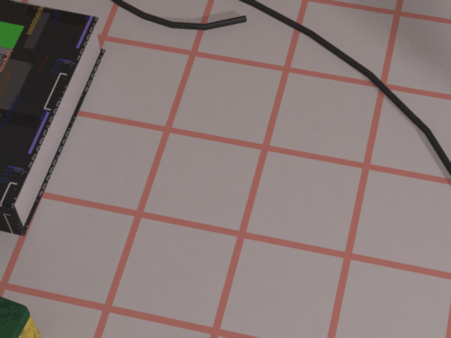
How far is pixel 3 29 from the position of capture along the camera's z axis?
1.691 ft

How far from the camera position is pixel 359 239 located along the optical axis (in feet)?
1.551

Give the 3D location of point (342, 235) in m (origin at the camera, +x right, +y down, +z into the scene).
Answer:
(0.055, 0.032, 0.474)

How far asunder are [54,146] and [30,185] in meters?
0.029

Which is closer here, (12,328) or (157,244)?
(12,328)

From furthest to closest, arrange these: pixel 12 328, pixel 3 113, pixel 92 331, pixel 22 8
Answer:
pixel 22 8 → pixel 3 113 → pixel 92 331 → pixel 12 328

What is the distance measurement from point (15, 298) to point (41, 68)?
0.382 ft

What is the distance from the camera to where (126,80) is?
529mm

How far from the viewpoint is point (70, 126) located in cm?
51.3

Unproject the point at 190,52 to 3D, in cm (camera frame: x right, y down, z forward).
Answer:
(-1.9, -6.3, 53.8)

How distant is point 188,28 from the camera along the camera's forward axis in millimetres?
544

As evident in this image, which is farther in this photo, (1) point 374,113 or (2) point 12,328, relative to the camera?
(1) point 374,113

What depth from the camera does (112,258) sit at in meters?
0.472

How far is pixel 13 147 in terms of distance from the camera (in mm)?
475

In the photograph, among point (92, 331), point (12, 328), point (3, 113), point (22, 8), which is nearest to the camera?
point (12, 328)

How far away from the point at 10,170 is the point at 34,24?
0.089 metres

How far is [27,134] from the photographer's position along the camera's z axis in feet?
1.572

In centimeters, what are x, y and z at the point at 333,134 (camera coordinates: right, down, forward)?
(5.5, -1.7, 50.6)

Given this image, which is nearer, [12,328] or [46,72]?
[12,328]

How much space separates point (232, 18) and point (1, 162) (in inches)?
6.04

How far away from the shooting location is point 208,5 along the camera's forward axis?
1.823 feet

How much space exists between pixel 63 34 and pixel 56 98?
0.040 m

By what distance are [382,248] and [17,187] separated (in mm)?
172
